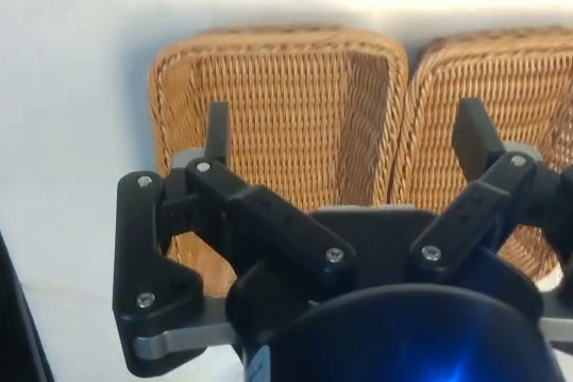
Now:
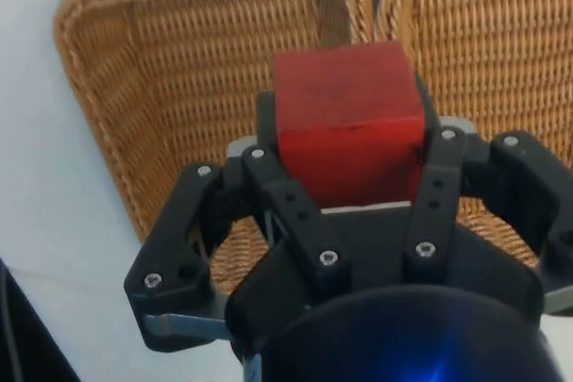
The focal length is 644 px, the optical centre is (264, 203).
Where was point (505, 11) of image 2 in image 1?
[494, 86]
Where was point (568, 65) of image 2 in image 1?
[533, 131]
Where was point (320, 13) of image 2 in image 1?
[353, 74]
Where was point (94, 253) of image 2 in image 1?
[105, 263]
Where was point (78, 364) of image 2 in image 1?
[59, 369]
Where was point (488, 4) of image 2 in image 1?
[483, 80]
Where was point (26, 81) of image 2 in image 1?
[86, 107]
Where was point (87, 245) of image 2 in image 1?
[101, 255]
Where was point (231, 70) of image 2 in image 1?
[270, 113]
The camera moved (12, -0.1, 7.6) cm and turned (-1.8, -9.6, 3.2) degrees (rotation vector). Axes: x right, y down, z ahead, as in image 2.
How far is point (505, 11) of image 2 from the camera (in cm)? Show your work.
Match in image 1: (494, 86)
Lens distortion: small
Corrected for the turn = (494, 86) rotated by (1.8, 9.6, -3.2) degrees = (618, 38)
Shift in x = 618 - 505 = 113 px
Pixels from centre = 618 - 264 = 354 px
Depth = (focal length · move right - pixels from centre · move ahead) / shift = (644 · 12 - 354 · 7.6) / 113 = (7728 - 2690.4) / 113 = 5037.6 / 113 = 44.6 cm
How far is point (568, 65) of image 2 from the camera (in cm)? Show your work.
Match in image 1: (533, 131)
Lens distortion: small
Corrected for the turn = (533, 131) rotated by (1.8, 9.6, -3.2) degrees = (667, 83)
Shift in x = 667 - 568 = 99 px
Pixels from centre = 667 - 264 = 403 px
Depth = (focal length · move right - pixels from centre · move ahead) / shift = (644 · 12 - 403 · 7.6) / 99 = (7728 - 3062.8) / 99 = 4665.2 / 99 = 47.1 cm
